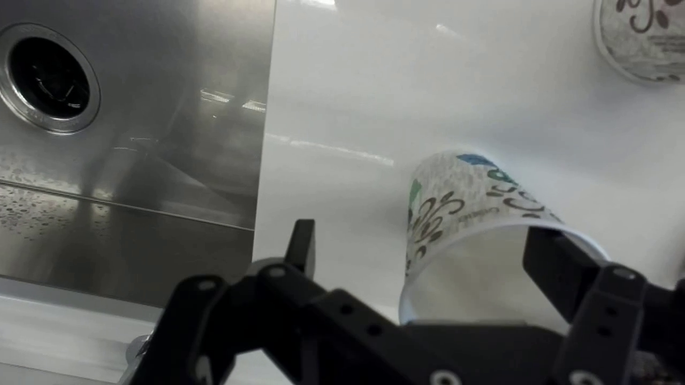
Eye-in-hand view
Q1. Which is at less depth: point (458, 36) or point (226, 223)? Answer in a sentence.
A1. The nearer one is point (458, 36).

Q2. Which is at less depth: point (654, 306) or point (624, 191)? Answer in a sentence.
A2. The nearer one is point (654, 306).

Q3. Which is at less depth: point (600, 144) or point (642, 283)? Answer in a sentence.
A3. The nearer one is point (642, 283).

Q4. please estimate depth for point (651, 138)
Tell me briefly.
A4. Roughly 24.0 cm.

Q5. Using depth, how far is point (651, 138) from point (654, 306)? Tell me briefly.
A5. Approximately 17.6 cm.

